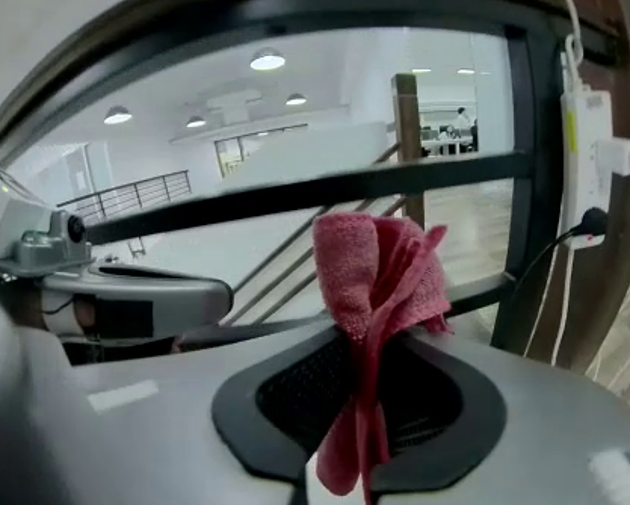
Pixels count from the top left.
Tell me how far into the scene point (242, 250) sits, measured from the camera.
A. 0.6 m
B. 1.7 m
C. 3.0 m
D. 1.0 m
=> B. 1.7 m
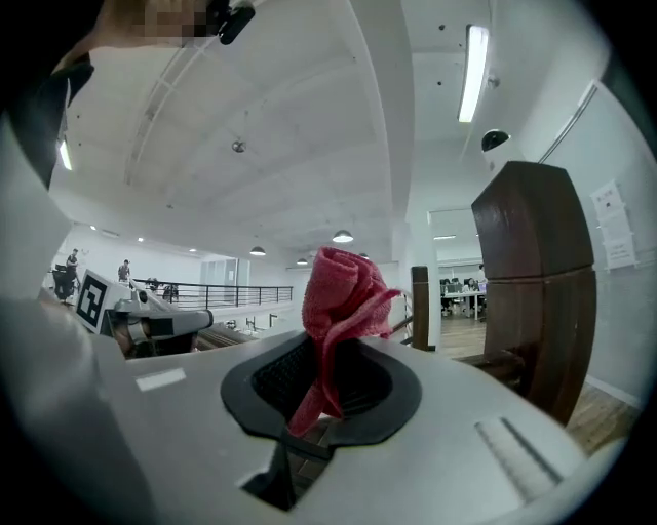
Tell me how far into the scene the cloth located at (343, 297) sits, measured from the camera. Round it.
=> 0.1 m
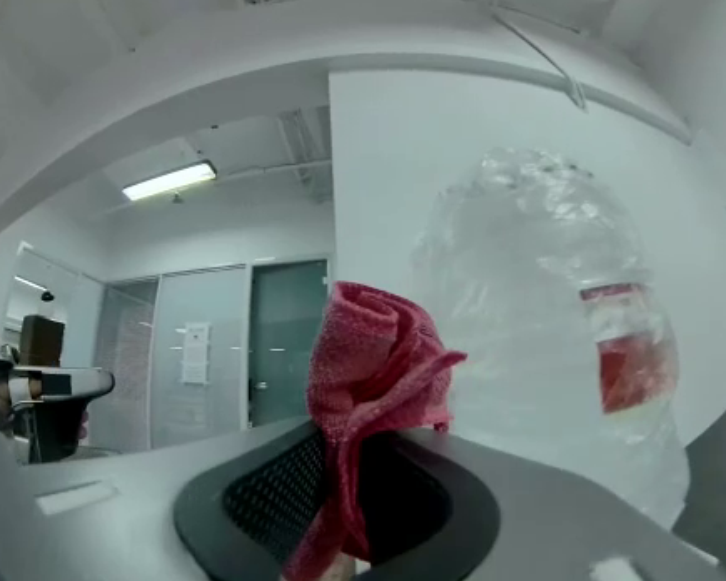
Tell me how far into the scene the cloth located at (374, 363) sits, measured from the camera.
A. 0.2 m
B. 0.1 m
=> B. 0.1 m
